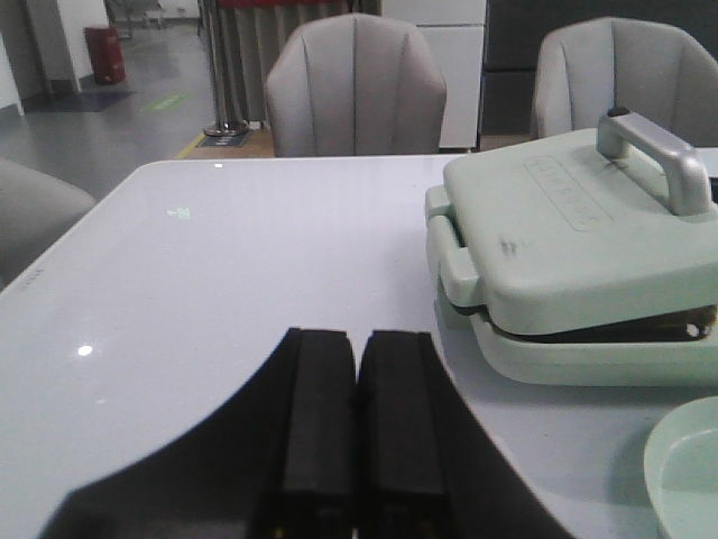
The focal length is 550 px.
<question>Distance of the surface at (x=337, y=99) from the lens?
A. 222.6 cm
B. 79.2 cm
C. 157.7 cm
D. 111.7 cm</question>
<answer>C.</answer>
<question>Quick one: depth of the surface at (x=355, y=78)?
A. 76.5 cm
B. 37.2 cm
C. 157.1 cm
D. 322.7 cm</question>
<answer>C.</answer>
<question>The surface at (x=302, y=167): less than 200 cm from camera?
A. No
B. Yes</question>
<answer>B.</answer>
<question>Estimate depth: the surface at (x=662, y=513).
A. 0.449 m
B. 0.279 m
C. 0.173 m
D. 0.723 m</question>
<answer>B.</answer>
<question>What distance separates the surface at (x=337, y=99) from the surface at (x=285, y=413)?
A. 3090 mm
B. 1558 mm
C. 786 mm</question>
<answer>B.</answer>
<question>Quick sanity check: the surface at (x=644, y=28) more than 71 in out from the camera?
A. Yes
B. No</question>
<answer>B.</answer>
